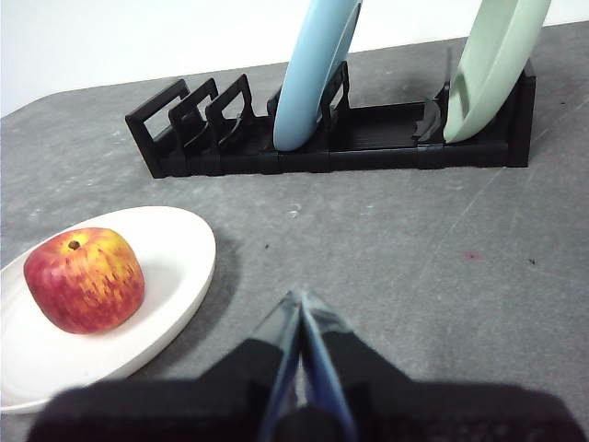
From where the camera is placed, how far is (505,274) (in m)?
0.268

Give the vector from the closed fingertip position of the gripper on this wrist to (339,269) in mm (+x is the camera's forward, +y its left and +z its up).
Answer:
(171, -28, -11)

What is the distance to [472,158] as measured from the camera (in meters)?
0.369

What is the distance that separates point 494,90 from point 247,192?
0.240 meters

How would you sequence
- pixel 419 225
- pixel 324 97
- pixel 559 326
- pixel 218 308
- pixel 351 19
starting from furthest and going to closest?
pixel 324 97 → pixel 351 19 → pixel 419 225 → pixel 218 308 → pixel 559 326

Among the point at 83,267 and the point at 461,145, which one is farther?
the point at 461,145

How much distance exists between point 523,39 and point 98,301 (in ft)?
1.075

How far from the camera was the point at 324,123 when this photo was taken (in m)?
0.406

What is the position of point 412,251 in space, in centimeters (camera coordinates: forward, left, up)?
(30.3, -8.1, -2.4)

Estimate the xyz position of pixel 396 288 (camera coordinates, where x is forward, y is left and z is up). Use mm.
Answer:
(278, -63, -46)

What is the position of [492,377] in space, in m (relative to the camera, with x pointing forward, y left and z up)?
(0.217, -0.099, -0.082)

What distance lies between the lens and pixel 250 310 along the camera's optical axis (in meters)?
0.292

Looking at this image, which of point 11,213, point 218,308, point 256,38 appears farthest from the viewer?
point 256,38

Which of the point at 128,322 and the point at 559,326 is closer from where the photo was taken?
the point at 559,326

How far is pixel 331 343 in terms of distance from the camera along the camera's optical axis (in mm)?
94

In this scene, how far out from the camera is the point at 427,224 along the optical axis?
12.73 inches

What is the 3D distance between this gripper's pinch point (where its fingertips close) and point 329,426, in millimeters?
52

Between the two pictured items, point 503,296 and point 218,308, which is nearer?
point 503,296

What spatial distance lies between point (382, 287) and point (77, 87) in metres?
0.923

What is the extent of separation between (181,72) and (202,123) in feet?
1.289

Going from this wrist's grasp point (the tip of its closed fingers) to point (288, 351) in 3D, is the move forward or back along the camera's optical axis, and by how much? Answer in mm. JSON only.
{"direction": "back", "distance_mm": 36}

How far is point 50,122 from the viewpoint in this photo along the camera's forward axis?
0.776m

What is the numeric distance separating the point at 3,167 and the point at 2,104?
19.91 inches

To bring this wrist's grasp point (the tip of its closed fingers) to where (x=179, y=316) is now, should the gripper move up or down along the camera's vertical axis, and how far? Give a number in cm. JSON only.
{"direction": "down", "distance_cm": 3.7}

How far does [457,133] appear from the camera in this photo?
1.151ft

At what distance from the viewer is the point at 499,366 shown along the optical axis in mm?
220

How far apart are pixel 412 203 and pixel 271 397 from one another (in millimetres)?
292
